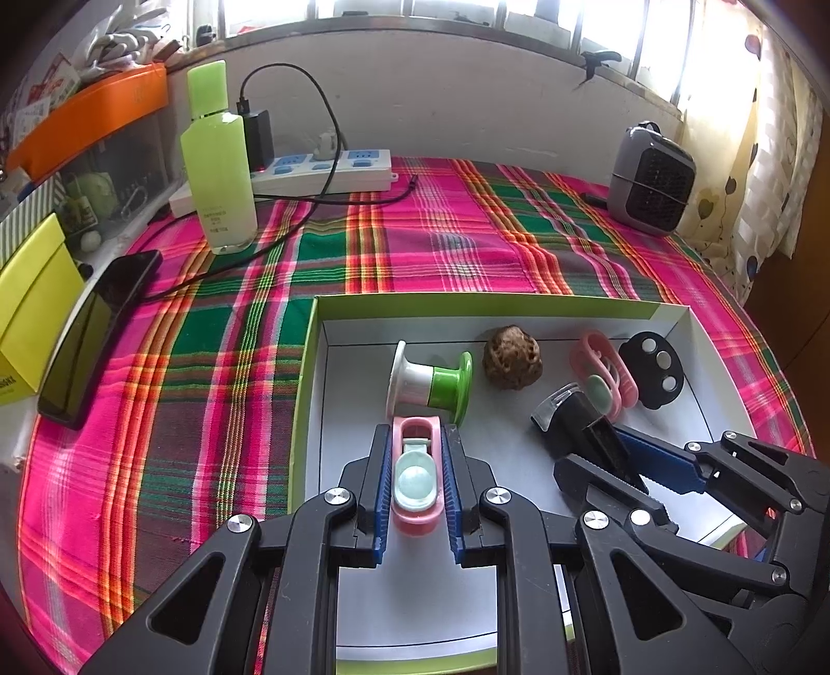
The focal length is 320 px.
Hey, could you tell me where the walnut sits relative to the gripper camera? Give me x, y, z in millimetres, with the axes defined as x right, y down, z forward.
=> 43, 0, 138
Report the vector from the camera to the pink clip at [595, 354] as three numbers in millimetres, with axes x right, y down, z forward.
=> 95, 1, 150
